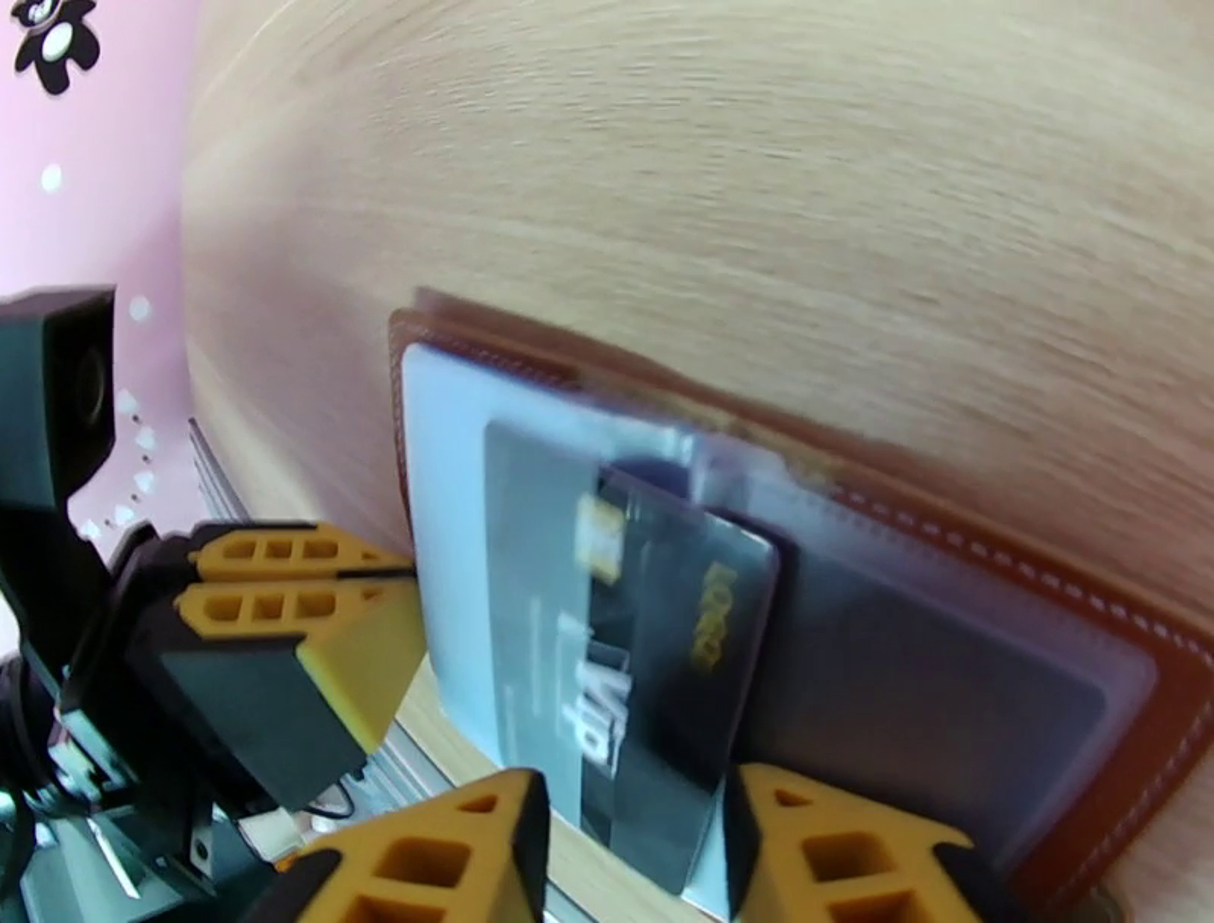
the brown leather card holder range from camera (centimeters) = 5.9
